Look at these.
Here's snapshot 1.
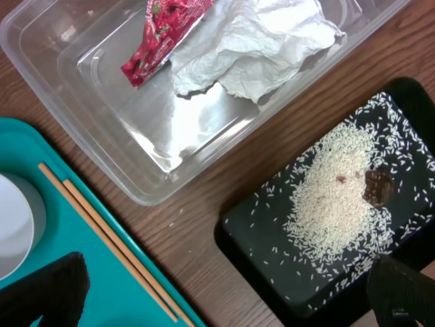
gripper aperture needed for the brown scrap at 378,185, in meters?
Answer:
0.03
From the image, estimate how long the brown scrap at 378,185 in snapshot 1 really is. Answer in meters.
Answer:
0.05
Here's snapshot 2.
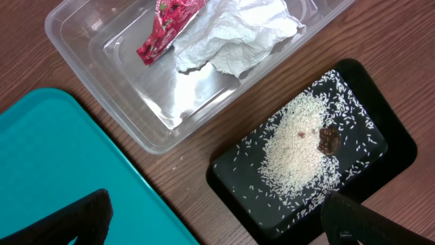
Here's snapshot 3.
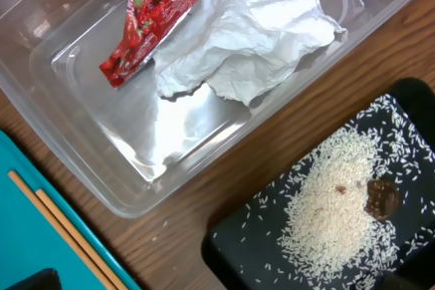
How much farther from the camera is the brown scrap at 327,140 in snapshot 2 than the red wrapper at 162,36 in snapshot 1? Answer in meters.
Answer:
0.05
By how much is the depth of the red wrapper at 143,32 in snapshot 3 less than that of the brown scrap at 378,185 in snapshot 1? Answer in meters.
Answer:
0.06
